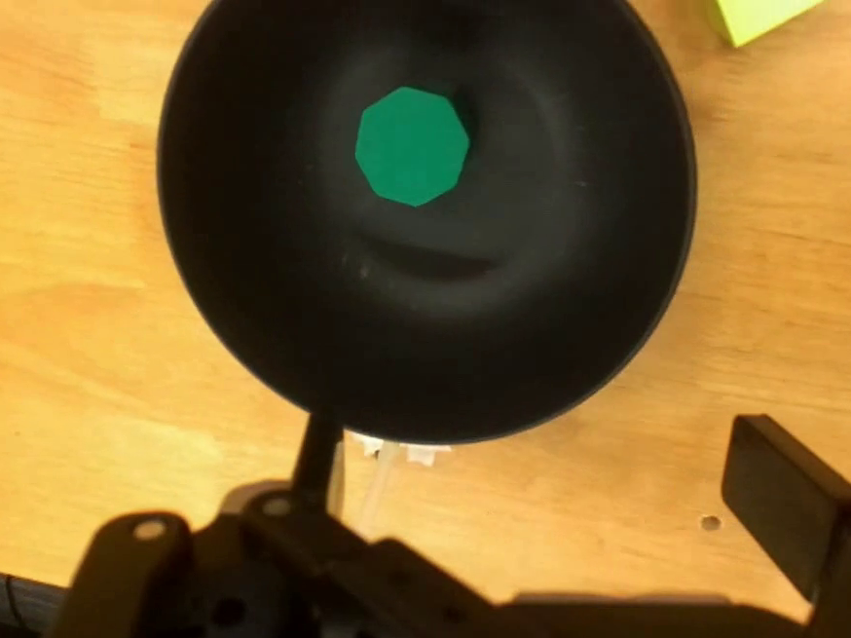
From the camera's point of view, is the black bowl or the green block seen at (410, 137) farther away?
black bowl
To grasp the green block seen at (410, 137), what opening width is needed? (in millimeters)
37
